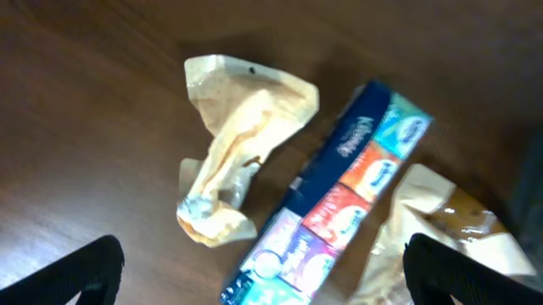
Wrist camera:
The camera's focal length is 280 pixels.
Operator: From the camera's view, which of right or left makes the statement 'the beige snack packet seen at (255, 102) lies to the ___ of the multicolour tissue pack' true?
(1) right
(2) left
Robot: 2
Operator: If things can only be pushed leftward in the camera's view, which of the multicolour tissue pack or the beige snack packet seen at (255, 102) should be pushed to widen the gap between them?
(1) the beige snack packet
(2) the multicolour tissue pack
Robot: 1
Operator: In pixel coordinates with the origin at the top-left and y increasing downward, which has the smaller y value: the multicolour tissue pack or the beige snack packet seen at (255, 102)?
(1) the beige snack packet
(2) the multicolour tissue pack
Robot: 1
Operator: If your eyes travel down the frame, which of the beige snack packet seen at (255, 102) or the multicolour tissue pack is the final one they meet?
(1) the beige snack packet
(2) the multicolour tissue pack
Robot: 2
